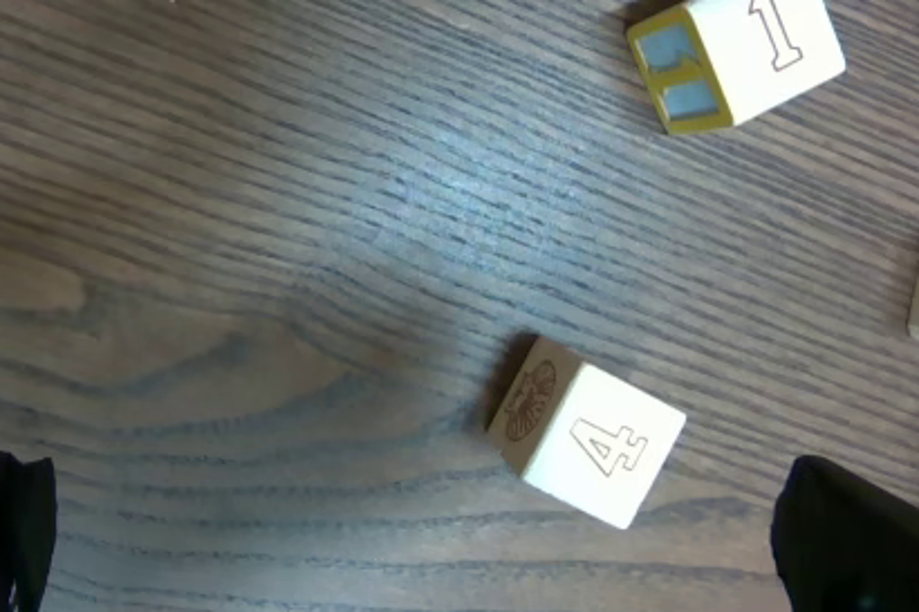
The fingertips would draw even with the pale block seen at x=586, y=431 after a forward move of 5.7 centimeters.
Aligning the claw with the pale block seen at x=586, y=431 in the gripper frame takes 4.5 centimeters right and 3.8 centimeters down.
